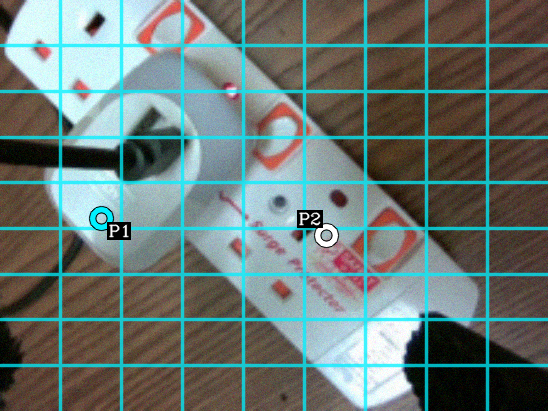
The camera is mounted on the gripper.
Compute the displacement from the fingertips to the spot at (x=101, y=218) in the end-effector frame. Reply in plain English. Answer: 3.7 cm left, 0.9 cm up and 3.8 cm forward in the gripper frame.
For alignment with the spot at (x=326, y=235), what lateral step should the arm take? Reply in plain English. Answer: It's 3.7 cm right.
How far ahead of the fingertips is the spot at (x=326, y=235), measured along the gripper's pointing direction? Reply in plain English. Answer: Looks like 5.3 cm.
